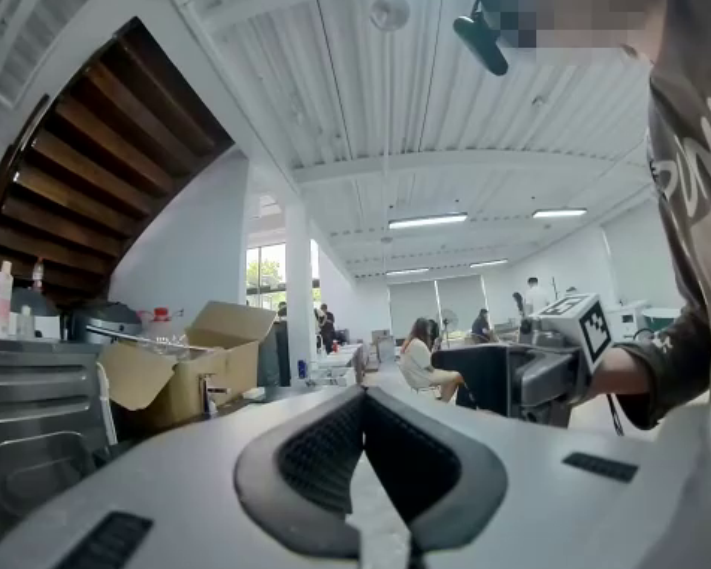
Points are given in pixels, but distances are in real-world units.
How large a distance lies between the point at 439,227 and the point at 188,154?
3.797 m

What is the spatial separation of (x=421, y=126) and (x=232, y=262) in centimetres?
207.8

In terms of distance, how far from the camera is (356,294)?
537.4cm

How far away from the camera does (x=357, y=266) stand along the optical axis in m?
4.799

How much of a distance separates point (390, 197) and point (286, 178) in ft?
5.162

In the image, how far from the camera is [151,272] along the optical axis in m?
1.636

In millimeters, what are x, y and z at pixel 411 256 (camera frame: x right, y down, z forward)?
(1223, -620, 4813)

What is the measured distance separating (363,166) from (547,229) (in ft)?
13.682

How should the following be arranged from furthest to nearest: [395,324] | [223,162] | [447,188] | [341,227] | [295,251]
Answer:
[395,324]
[341,227]
[447,188]
[295,251]
[223,162]

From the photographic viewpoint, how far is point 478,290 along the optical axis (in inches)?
194.75

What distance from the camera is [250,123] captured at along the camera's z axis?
4.516ft

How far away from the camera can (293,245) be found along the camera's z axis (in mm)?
2532

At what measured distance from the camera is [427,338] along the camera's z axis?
95.86 inches

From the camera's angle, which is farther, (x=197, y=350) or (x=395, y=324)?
(x=395, y=324)

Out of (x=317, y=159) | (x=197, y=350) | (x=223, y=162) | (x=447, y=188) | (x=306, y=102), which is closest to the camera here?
(x=197, y=350)

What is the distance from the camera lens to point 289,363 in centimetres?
233.5

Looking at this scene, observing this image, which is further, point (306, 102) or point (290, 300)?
point (290, 300)

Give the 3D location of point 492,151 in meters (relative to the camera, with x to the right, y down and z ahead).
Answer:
(1.561, -1.521, 2.111)

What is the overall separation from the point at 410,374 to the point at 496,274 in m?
3.890

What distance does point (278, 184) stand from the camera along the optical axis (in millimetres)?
2174

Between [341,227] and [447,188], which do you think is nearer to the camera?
[447,188]

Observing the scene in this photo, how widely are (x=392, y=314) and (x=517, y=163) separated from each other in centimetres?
389.2

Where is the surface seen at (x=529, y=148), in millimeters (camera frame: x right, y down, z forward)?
(2082, -1625, 2037)
